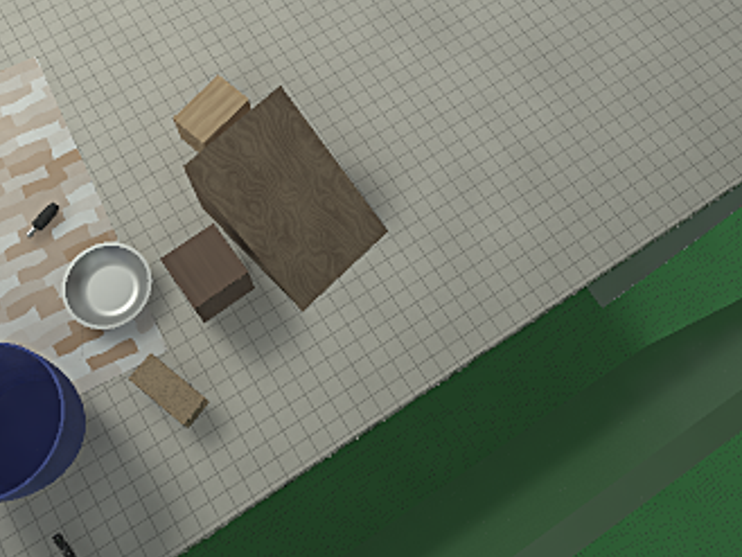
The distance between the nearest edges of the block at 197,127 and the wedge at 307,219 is 2.9 cm.
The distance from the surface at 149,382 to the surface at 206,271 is 10.2 cm.
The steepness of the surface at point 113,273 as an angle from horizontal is 2 degrees.
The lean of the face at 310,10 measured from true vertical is 90 degrees.
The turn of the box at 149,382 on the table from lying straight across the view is 37 degrees.
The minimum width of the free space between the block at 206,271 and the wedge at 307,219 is 0.9 cm.
